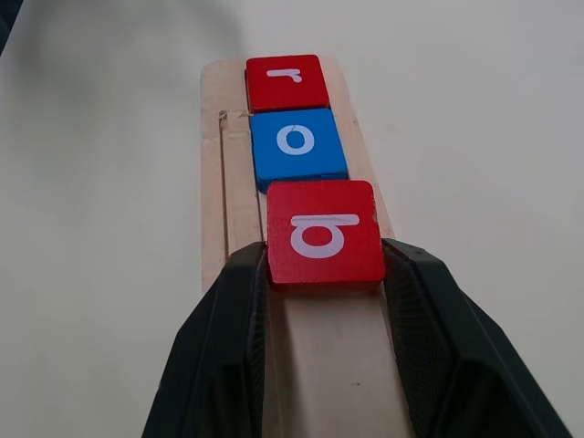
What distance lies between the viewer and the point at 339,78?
0.16 meters

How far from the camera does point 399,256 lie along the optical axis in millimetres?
86

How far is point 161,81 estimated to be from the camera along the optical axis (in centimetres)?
16.2

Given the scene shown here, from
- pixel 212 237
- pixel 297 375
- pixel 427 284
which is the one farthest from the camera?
pixel 212 237

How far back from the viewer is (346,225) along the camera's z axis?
0.322ft

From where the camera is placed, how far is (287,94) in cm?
14.1

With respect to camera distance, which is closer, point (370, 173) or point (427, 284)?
point (427, 284)

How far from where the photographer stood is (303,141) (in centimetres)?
12.9

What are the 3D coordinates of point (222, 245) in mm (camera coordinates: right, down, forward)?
(-21, 8, 117)

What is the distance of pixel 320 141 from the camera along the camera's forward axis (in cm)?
12.9

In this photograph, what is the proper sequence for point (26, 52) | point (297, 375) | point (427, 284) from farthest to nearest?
point (26, 52) → point (297, 375) → point (427, 284)

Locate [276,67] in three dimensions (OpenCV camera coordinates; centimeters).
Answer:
(-0.4, -6.3, 14.9)

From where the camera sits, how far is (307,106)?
0.456 feet

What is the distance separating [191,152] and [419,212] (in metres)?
0.09

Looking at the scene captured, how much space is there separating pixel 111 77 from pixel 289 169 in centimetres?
10.2

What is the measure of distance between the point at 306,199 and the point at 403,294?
37mm

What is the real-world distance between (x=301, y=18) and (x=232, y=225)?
13.4 cm

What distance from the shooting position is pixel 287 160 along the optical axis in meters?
0.12

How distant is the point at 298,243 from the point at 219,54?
0.396 feet

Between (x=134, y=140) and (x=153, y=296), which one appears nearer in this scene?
(x=153, y=296)

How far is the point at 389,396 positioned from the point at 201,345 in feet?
0.18

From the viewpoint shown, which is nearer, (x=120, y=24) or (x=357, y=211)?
(x=357, y=211)

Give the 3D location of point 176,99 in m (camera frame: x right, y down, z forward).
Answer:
(-0.048, -0.052, 0.155)
